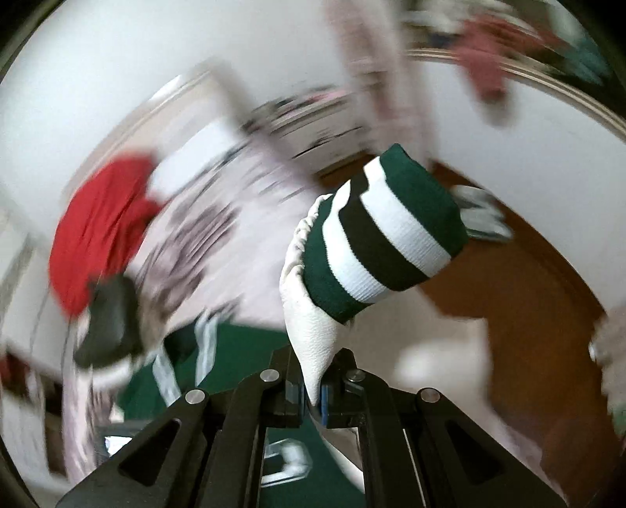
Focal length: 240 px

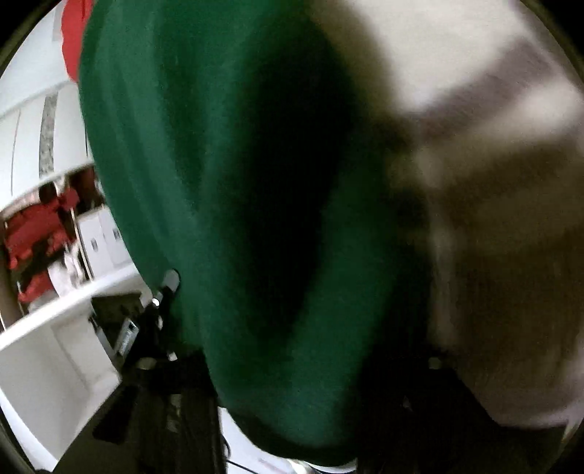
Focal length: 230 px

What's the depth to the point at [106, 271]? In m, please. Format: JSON {"result_m": 1.190}
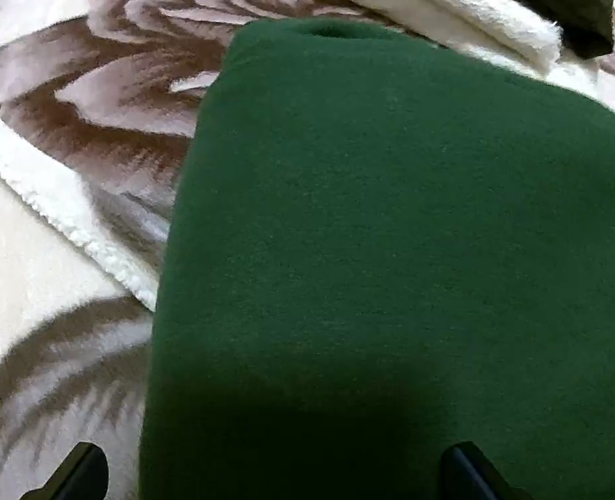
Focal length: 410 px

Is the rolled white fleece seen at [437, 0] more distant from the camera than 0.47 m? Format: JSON {"result": false}
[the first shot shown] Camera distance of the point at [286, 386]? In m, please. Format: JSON {"result_m": 0.070}
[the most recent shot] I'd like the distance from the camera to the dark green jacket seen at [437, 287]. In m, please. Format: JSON {"result_m": 0.128}
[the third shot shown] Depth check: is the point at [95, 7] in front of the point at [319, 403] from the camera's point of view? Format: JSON {"result": false}
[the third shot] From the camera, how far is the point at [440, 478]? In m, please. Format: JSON {"result_m": 0.101}
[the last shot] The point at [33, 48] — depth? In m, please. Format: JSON {"result_m": 0.269}
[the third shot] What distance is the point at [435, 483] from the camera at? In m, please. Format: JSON {"result_m": 0.101}
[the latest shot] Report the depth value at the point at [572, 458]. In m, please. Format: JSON {"result_m": 0.107}
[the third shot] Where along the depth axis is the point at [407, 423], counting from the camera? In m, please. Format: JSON {"result_m": 0.109}
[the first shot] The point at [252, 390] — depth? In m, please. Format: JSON {"result_m": 0.065}
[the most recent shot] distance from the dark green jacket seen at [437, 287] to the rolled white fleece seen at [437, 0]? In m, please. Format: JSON {"result_m": 0.265}
